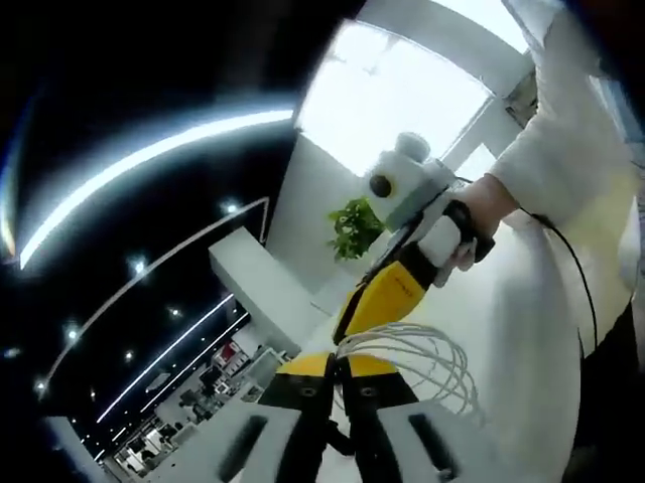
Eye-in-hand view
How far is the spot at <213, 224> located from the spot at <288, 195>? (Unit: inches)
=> About 48.2 in apart.
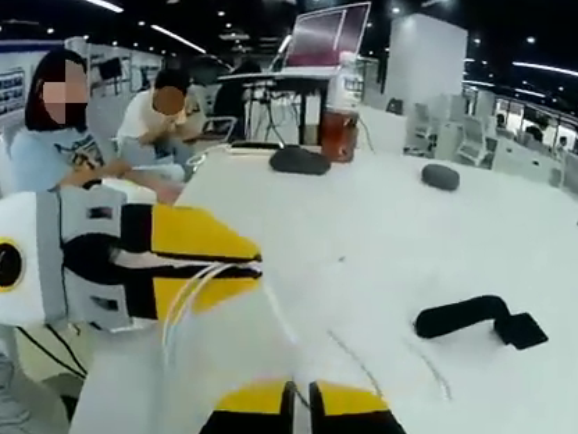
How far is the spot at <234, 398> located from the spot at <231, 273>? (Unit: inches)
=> About 2.1 in apart.
